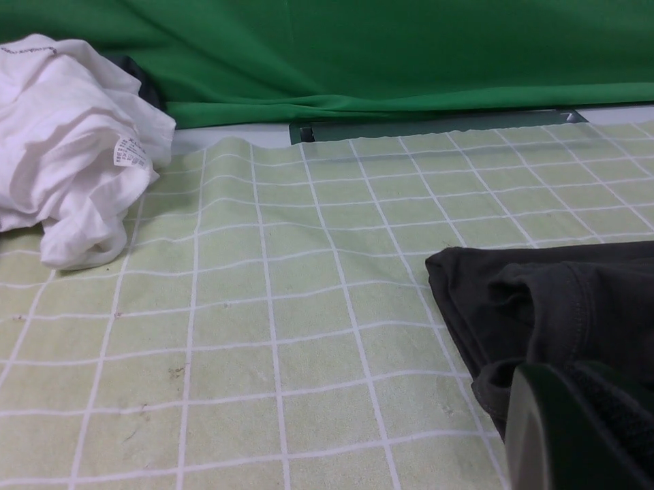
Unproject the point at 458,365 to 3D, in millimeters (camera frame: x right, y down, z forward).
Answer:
(71, 65, 333)

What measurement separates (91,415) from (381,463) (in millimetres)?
144

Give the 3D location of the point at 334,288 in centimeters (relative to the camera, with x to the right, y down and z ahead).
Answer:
(0.5, 2.7, 38.9)

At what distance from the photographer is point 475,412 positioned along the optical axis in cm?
30.6

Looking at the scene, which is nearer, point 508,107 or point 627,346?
point 627,346

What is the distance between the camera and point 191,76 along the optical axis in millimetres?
599

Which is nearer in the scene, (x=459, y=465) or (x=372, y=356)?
(x=459, y=465)

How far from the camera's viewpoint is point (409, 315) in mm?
367

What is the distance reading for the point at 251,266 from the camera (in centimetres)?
41.0

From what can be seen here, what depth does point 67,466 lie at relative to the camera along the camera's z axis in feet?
0.915

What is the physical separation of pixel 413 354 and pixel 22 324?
0.747ft

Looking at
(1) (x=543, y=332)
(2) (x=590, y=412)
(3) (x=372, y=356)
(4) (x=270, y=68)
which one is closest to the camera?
(2) (x=590, y=412)

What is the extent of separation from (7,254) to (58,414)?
6.63 inches

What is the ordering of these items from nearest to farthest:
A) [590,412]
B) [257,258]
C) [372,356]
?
[590,412] < [372,356] < [257,258]

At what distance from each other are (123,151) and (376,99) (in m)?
0.285

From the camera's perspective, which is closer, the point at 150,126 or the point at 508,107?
the point at 150,126

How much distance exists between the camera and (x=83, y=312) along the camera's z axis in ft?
1.222

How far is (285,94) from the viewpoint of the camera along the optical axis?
2.021 ft

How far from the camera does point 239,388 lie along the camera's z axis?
1.049ft

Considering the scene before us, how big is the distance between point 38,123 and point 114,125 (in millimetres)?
50

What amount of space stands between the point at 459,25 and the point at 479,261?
0.299 metres

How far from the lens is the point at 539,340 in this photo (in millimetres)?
268

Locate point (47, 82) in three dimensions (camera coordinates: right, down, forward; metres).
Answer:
(-0.205, -0.120, 0.455)
